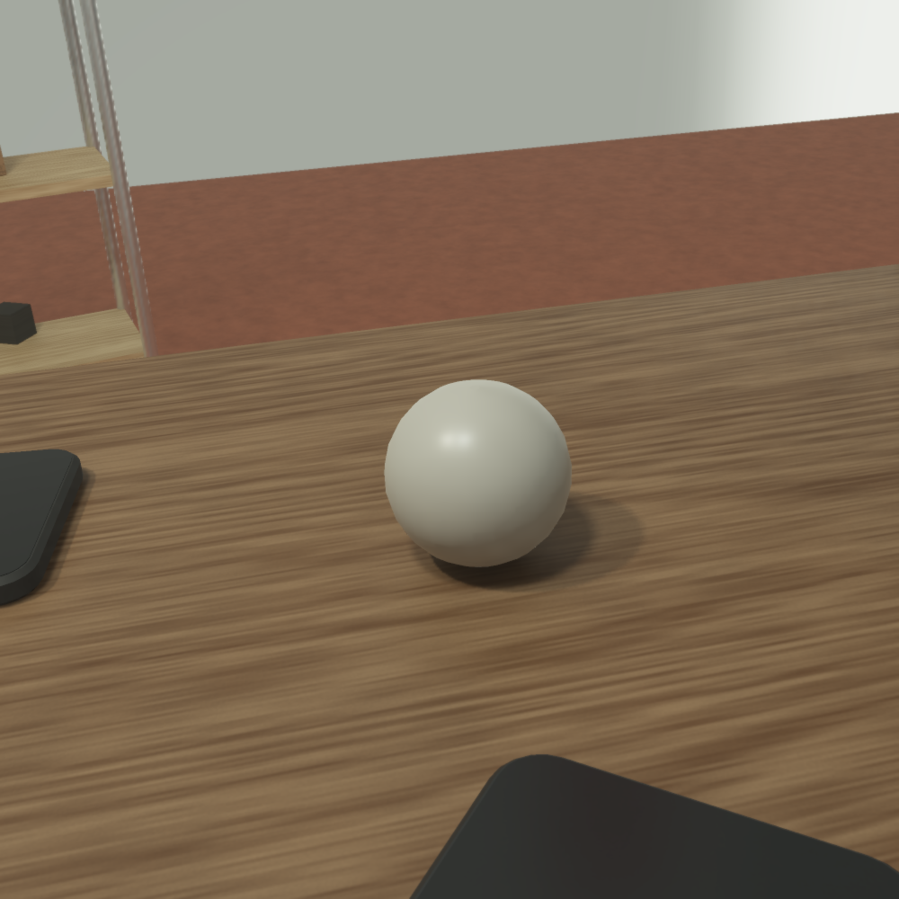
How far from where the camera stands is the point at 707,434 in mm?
348

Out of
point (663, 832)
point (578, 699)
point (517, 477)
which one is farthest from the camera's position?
point (517, 477)

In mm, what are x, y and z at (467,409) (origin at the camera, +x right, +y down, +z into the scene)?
(4, -9, 265)

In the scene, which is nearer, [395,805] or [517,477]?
[395,805]

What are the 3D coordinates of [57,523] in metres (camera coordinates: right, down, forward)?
(-0.107, 0.020, 0.306)

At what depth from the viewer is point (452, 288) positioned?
3259mm

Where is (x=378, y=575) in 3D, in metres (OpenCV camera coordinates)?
(-0.018, 0.032, 0.286)

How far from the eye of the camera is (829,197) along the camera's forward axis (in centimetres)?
393.4

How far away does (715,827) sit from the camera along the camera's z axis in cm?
19.7

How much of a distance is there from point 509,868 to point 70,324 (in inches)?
63.09

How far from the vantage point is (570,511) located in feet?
1.017

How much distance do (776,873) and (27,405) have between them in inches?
11.72

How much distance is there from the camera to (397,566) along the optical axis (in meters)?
0.289

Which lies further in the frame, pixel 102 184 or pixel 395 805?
pixel 102 184

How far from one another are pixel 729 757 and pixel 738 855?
34mm

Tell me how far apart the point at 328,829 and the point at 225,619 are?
0.075m

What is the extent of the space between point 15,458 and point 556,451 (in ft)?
0.555

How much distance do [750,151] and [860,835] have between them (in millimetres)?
4713

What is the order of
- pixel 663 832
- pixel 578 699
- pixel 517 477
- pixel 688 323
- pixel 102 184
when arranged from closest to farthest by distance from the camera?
pixel 663 832 < pixel 578 699 < pixel 517 477 < pixel 688 323 < pixel 102 184

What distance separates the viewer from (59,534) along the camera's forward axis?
0.307 m

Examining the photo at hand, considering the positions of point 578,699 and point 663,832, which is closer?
point 663,832

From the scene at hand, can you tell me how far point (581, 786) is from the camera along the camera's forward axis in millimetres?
207

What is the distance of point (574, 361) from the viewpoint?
0.403 meters
